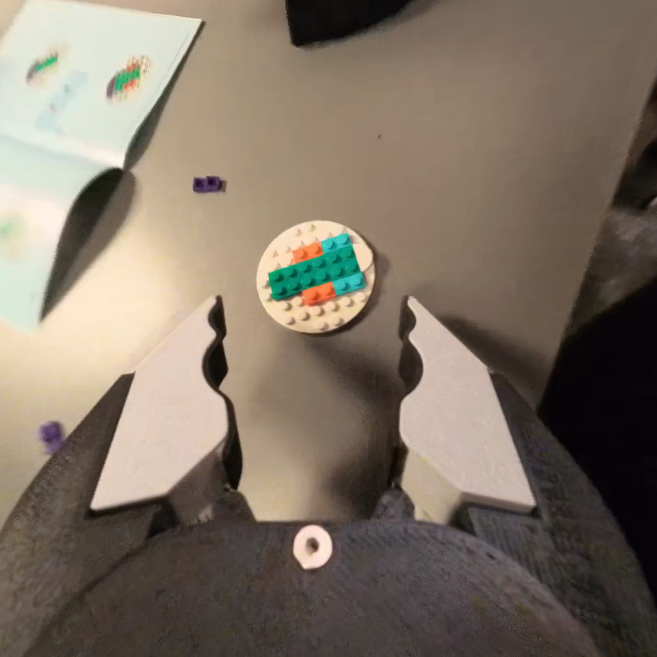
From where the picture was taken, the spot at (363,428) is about 15.5 centimeters away.
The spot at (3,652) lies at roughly 4.1 centimeters from the camera.
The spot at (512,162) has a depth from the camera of 17.4 centimeters.
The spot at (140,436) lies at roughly 7.0 centimeters from the camera.
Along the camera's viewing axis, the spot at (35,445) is 17.1 centimeters out.
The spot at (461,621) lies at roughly 4.4 centimeters from the camera.
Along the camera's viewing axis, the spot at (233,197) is 19.2 centimeters out.
